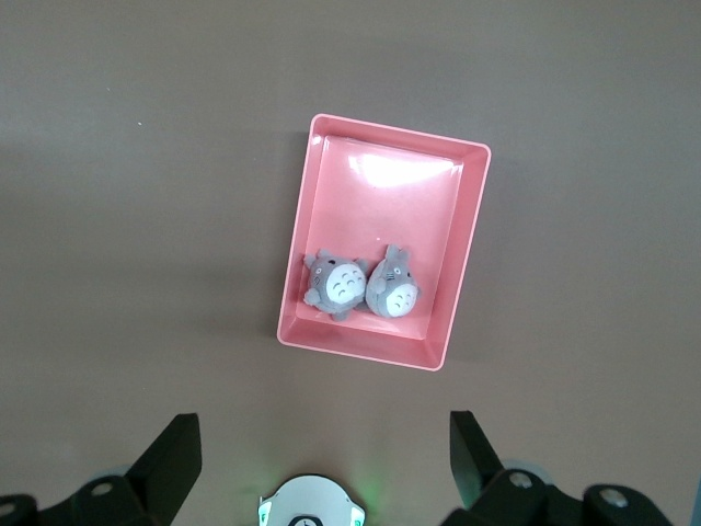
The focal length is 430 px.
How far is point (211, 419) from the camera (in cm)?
73.9
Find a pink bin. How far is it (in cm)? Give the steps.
Location: (380, 185)
Edge pixels: (295, 227), (465, 259)
Span in pixels = sqrt((465 - 295)^2 + (259 - 227)^2) = 173 px
Real span ≈ 24.8 cm
Depth = focal length * real span / span in pixels = 430 * 24.8 / 173 = 61.6 cm
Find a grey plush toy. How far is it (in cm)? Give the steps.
Location: (336, 278)
Edge pixels: (332, 316), (336, 256)
Span in pixels = sqrt((336 - 332)^2 + (316 - 256)^2) = 60 px
Real span ≈ 9.1 cm
Depth = focal length * real span / span in pixels = 430 * 9.1 / 60 = 65.2 cm
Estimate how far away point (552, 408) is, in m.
0.719
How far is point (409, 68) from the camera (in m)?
0.631
